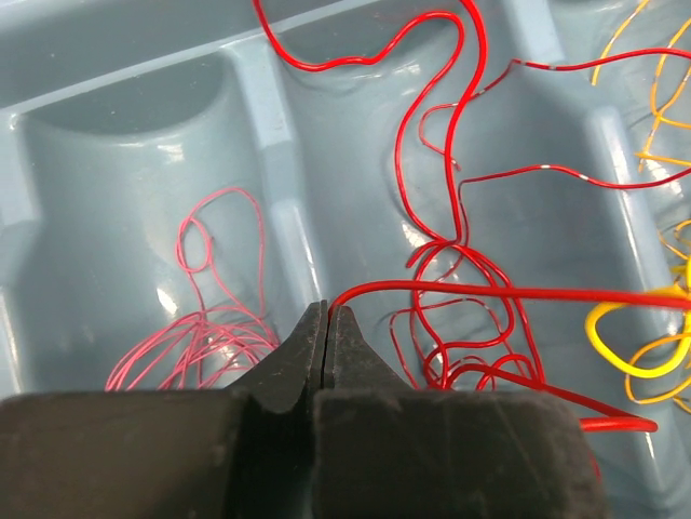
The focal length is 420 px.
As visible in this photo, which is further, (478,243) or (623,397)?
(478,243)

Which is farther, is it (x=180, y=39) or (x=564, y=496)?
(x=180, y=39)

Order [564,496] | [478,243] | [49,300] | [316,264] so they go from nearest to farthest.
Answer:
[564,496] < [316,264] < [49,300] < [478,243]

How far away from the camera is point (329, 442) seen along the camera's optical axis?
3.3 centimetres

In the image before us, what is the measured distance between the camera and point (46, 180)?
19.6 cm

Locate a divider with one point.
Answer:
(286, 233)

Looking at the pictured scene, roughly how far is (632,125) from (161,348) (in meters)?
0.270

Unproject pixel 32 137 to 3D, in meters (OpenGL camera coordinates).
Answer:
(-0.147, 0.059, -0.195)

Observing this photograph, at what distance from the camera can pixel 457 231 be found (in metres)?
0.222

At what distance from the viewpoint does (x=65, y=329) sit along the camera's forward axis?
18.3 centimetres

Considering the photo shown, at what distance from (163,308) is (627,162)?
0.726 feet

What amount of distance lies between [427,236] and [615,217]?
0.298 feet

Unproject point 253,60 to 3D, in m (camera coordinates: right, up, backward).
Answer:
(-0.042, 0.090, -0.183)

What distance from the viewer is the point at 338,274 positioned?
0.178 meters

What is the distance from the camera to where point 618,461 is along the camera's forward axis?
0.610 feet

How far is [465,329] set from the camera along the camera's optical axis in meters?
0.218

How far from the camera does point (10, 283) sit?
6.57 inches

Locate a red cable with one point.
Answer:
(518, 292)

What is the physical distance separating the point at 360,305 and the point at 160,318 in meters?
0.106
